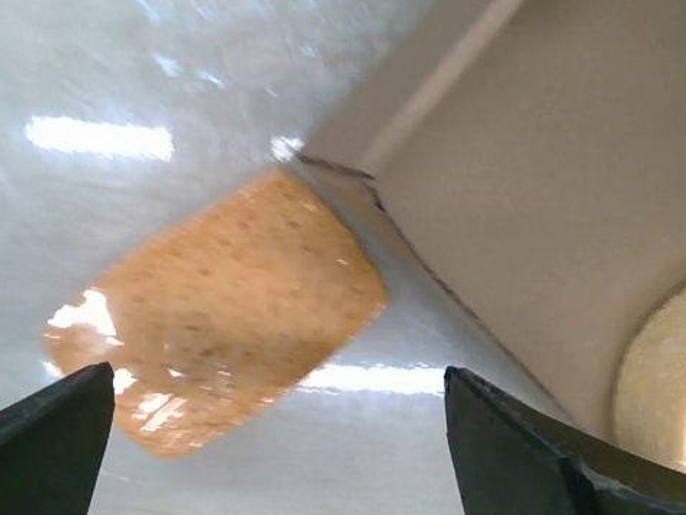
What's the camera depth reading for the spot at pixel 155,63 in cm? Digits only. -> 21.4
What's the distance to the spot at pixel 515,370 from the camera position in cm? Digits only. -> 25.2
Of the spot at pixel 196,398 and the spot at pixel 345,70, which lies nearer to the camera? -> spot at pixel 196,398
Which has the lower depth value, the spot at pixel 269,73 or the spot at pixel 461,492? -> spot at pixel 461,492
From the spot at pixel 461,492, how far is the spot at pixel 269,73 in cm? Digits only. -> 16.6
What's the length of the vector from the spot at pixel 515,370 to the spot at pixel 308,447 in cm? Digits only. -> 9.7
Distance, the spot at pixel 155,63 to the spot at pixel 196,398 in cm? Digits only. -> 12.7
